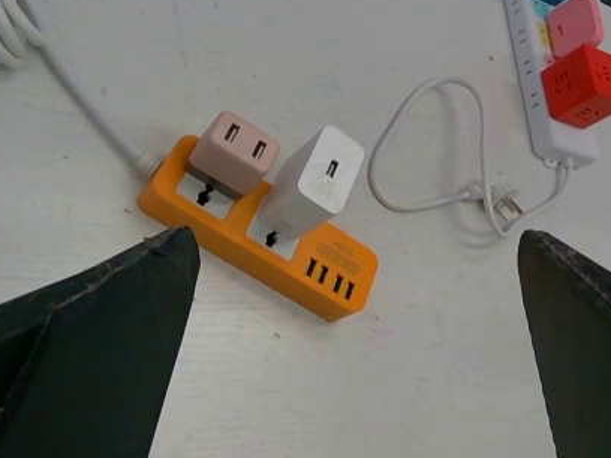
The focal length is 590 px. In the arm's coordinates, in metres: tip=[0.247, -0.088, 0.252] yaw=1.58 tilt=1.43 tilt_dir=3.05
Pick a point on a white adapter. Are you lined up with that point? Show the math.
White adapter: at (309, 192)
Spot straight below the gripper: (112, 381)
Offset right in the image ≈ 0.064 m
Offset up in the image ≈ 0.097 m
Image right, in the arm's axes = (cos(yaw), sin(yaw)) = (cos(1.58), sin(1.58)) = (-0.009, 1.000)
Image up, in the arm's axes = (-sin(yaw), cos(yaw)) = (-1.000, -0.009)
Move = offset right × image right + offset up × image up = 0.064 × (-0.009, 1.000) + 0.097 × (-1.000, -0.009) = (-0.098, 0.063) m
Target = tip + move = (0.247, -0.088) + (-0.098, 0.063) = (0.149, -0.025) m
Length of the move = √((-0.098)² + 0.063²) = 0.117 m
Lined up (within 0.02 m)? 0.117 ≥ 0.02, so no
